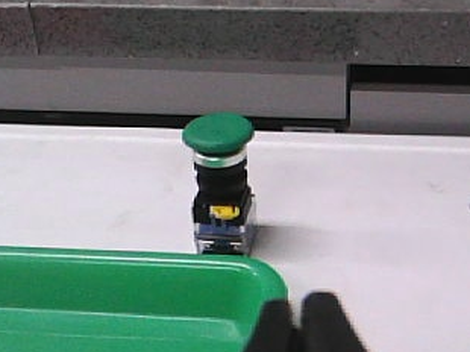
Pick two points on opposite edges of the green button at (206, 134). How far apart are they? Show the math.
Physical span ≈ 3.7 cm
Edge pixels: (182, 134), (252, 134)
Apparent span = 252 − 182 = 70 px
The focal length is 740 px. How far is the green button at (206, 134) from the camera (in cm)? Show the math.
Depth = focal length × physical span ÷ apparent span = 740 × 3.7 ÷ 70 = 39.1 cm
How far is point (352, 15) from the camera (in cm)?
49.9
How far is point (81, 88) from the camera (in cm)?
56.9
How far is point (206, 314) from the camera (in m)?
0.377
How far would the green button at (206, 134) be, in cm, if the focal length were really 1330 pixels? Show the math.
Depth = focal length × physical span ÷ apparent span = 1330 × 3.7 ÷ 70 = 70.3 cm
